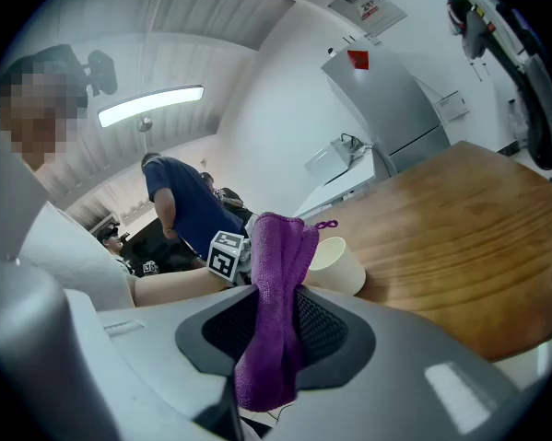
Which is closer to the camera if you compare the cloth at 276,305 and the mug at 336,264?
The cloth
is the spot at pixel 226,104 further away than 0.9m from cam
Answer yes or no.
Yes
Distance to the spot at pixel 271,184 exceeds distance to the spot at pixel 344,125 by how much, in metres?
1.22m
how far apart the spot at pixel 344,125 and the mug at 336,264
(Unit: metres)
1.87m
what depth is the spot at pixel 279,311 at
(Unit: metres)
0.09m
